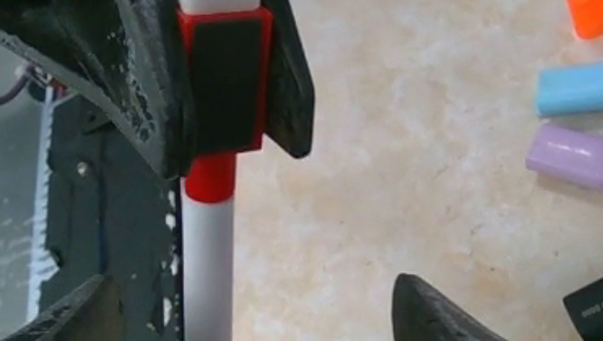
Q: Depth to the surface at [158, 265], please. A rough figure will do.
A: 44 centimeters.
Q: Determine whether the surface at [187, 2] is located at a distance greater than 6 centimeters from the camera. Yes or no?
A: Yes.
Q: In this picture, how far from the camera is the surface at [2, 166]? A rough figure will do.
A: 57 centimeters.
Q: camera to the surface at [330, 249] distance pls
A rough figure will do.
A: 39 centimeters.
